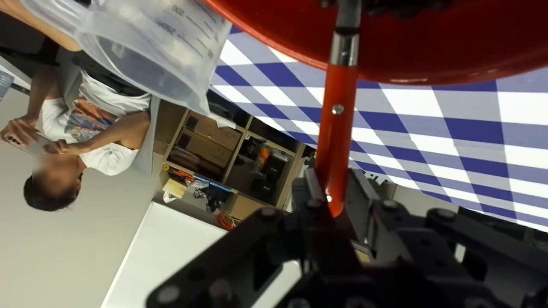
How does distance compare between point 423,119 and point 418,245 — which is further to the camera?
point 423,119

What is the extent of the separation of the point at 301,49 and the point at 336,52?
38mm

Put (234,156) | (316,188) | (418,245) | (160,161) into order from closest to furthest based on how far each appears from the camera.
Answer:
(418,245)
(316,188)
(234,156)
(160,161)

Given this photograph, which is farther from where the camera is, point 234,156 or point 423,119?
point 234,156

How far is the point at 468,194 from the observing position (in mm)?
443

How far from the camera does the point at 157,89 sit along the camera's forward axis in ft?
0.770

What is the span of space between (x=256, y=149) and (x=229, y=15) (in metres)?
1.873

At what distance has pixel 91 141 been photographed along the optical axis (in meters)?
1.492

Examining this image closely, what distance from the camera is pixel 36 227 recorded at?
81.92 inches

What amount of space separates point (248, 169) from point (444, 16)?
1920 millimetres

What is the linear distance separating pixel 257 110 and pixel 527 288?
40.4 centimetres

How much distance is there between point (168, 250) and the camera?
2189 millimetres

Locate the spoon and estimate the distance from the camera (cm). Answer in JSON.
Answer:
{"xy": [338, 124], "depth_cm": 15.2}

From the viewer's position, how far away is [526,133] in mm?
251

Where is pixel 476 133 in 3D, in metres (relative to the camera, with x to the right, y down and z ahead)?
(0.182, -0.018, 0.281)

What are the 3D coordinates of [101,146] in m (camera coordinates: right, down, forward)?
(-0.887, -0.035, 1.626)

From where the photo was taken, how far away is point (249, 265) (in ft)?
0.319

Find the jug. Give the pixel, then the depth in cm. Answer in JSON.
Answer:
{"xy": [162, 56], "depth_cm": 17.7}

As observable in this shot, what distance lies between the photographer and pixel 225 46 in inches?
12.53
